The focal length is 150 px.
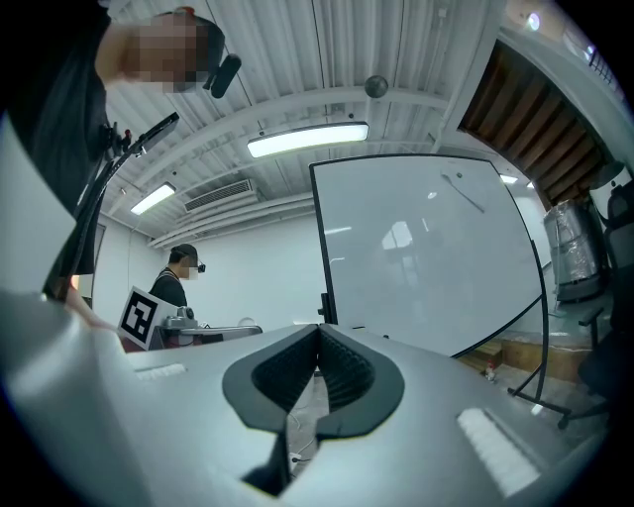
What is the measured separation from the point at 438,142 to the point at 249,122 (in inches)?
88.02

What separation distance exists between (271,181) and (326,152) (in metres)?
1.012

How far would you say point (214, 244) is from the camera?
2880mm

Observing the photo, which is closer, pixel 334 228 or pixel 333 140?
pixel 334 228

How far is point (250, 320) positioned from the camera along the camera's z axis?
193.0 centimetres

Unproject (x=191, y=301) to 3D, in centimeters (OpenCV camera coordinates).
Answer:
(-278.0, 110.4, 258.0)

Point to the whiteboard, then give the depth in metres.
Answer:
[427,257], 0.477 metres

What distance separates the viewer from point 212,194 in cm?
204.5

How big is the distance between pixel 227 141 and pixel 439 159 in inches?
85.03

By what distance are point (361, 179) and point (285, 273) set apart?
2.216 m

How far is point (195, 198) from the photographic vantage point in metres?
2.061

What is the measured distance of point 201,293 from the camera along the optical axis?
8.549ft

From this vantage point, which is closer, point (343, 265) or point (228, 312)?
point (343, 265)

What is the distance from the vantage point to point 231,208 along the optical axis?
2340 millimetres

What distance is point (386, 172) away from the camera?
60.1 cm

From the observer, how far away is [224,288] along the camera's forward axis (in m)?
2.591

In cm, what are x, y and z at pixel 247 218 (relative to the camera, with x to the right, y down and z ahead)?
(-130.1, -59.0, 251.0)
